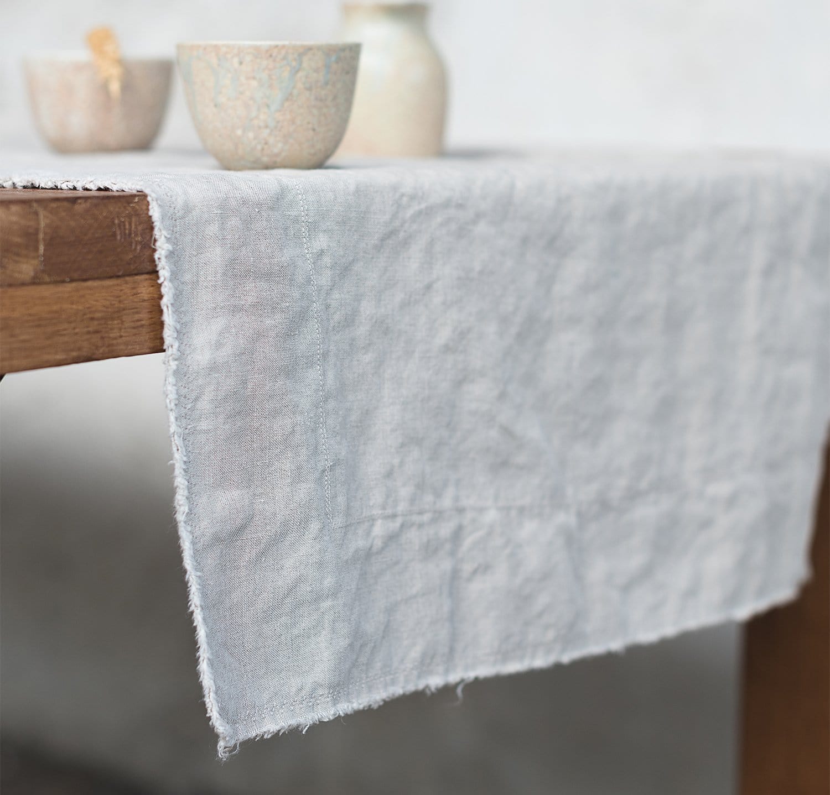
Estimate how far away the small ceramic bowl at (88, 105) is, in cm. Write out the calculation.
Endpoints: (27, 100), (169, 100)
True size ≈ 8.4 cm
Size in pixels = 169 − 27 = 142 px
Focal length ≈ 2460 px
Depth = focal length × true size ÷ size in pixels = 2460 × 8.4 ÷ 142 = 145.5 cm
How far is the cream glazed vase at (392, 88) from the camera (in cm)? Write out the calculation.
Endpoints: (392, 0), (392, 157)
True size ≈ 9.4 cm
Size in pixels = 157 − 0 = 157 px
Depth = focal length × true size ÷ size in pixels = 2460 × 9.4 ÷ 157 = 147.3 cm
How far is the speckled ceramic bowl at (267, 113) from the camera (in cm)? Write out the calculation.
Endpoints: (178, 66), (358, 66)
True size ≈ 9.3 cm
Size in pixels = 358 − 178 = 180 px
Depth = focal length × true size ÷ size in pixels = 2460 × 9.3 ÷ 180 = 127.1 cm
